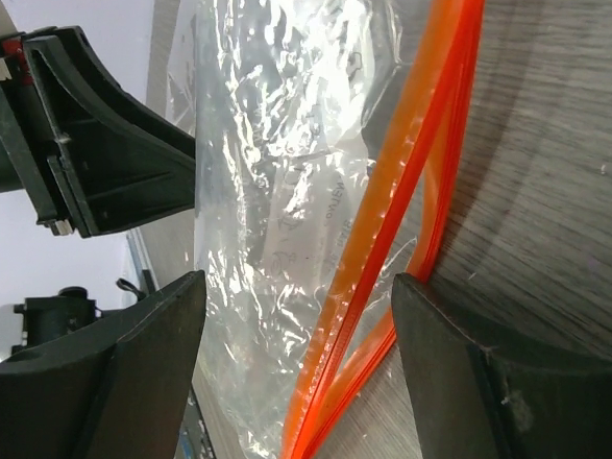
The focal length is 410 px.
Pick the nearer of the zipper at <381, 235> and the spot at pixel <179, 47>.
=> zipper at <381, 235>
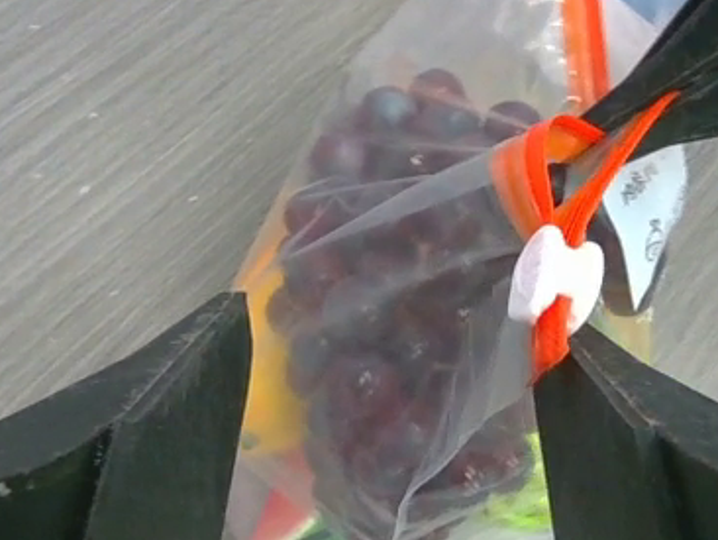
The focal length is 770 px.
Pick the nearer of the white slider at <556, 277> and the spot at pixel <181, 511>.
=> spot at pixel <181, 511>
